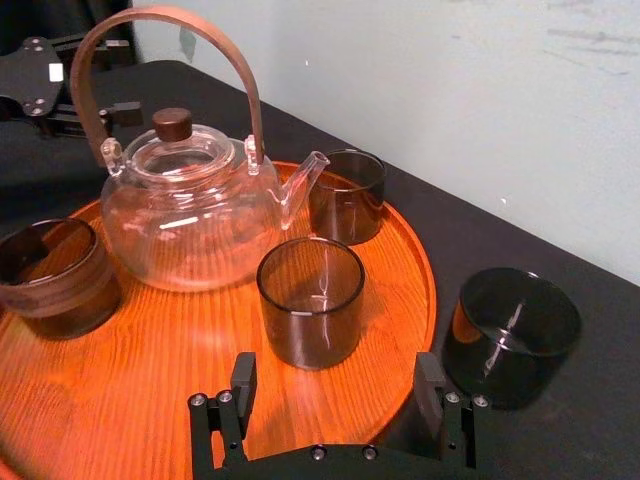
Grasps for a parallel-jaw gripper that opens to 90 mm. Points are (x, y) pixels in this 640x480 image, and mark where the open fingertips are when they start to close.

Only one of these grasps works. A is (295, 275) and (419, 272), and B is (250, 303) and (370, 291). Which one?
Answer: B

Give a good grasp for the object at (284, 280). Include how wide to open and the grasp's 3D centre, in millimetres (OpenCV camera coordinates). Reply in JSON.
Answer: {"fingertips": [[244, 307], [379, 302]], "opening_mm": 88, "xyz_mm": [-7, 38, 256]}

